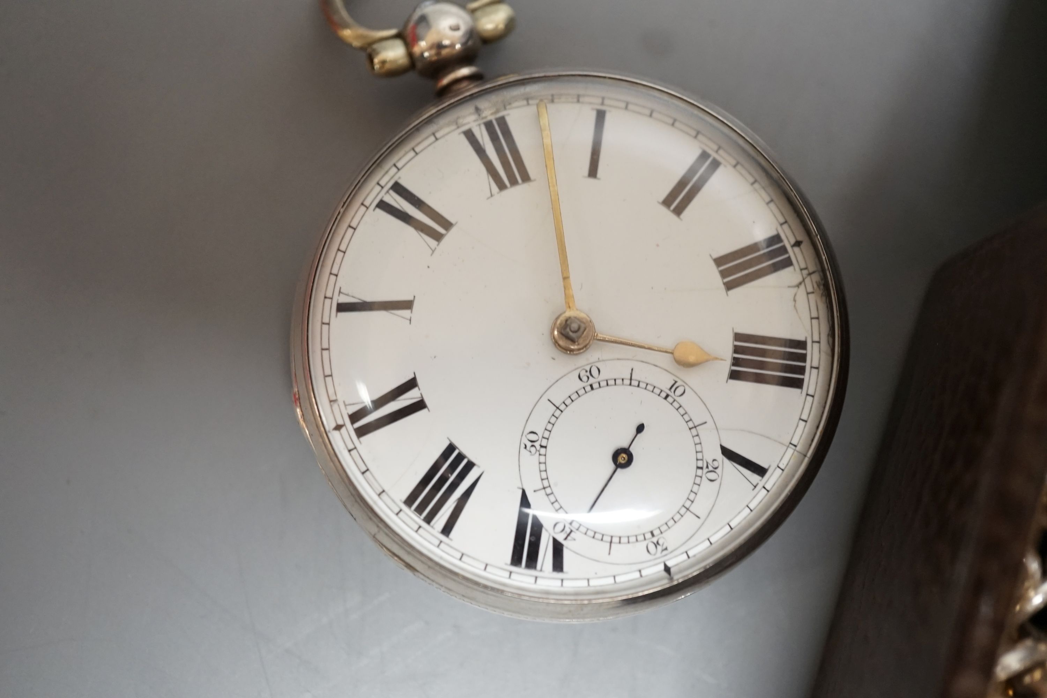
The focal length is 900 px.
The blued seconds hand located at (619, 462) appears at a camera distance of 7.5 cm.
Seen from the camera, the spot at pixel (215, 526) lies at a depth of 8.8 cm.
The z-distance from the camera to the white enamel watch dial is 7.5 cm.
